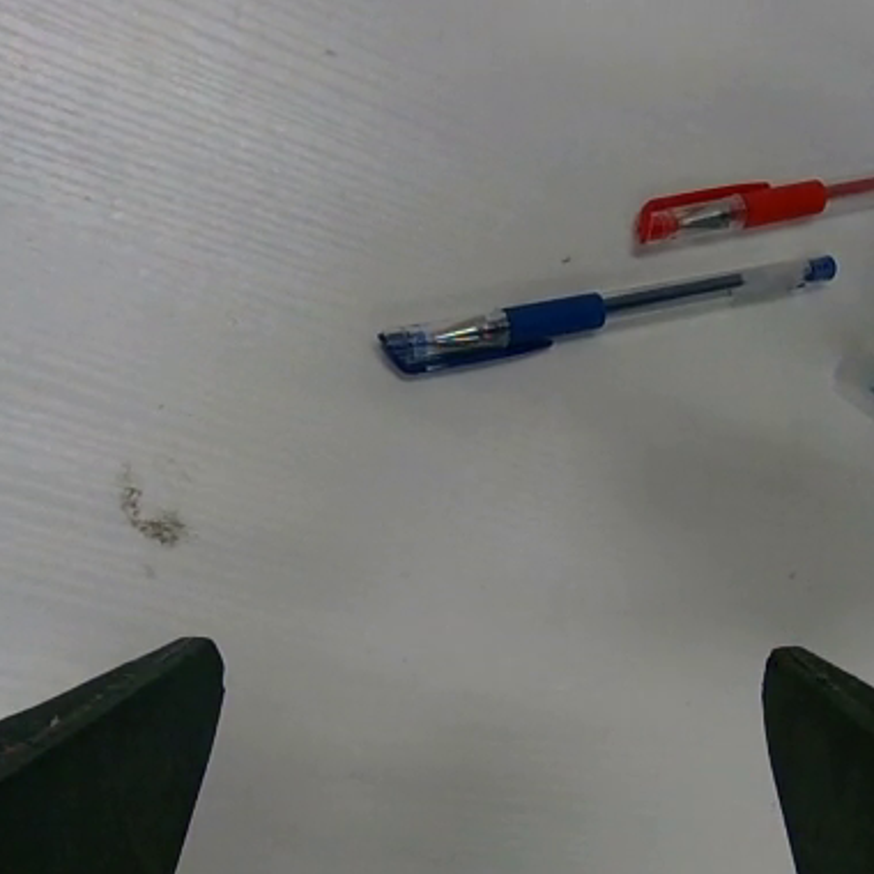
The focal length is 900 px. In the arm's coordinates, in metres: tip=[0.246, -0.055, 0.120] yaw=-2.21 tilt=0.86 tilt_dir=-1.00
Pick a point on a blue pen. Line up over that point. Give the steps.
Blue pen: pixel (520, 330)
Spot straight below the gripper: (352, 581)
Error right in the picture ≈ 0.047 m
Error up in the picture ≈ 0.070 m
Picture right, in the arm's axes = (cos(yaw), sin(yaw)) = (cos(-2.21), sin(-2.21)) = (-0.597, -0.803)
Picture up, in the arm's axes = (-sin(yaw), cos(yaw)) = (0.803, -0.597)
Move = error right × picture right + error up × picture up = 0.047 × (-0.597, -0.803) + 0.070 × (0.803, -0.597) = (0.028, -0.080) m
New position = tip + move = (0.246, -0.055) + (0.028, -0.080) = (0.274, -0.135) m
Length of the move = √(0.028² + (-0.080)²) = 0.085 m
Already lined up (within 0.02 m)? 0.085 ≥ 0.02, so no
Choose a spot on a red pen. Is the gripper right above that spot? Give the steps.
Red pen: pixel (741, 208)
Spot straight below the gripper: (352, 581)
Error right in the picture ≈ 0.117 m
Error up in the picture ≈ 0.109 m
Picture right, in the arm's axes = (cos(yaw), sin(yaw)) = (cos(-2.21), sin(-2.21)) = (-0.597, -0.803)
Picture up, in the arm's axes = (-sin(yaw), cos(yaw)) = (0.803, -0.597)
Move = error right × picture right + error up × picture up = 0.117 × (-0.597, -0.803) + 0.109 × (0.803, -0.597) = (0.018, -0.159) m
New position = tip + move = (0.246, -0.055) + (0.018, -0.159) = (0.264, -0.214) m
Length of the move = √(0.018² + (-0.159)²) = 0.160 m
Lined up (within 0.02 m)? 0.160 ≥ 0.02, so no
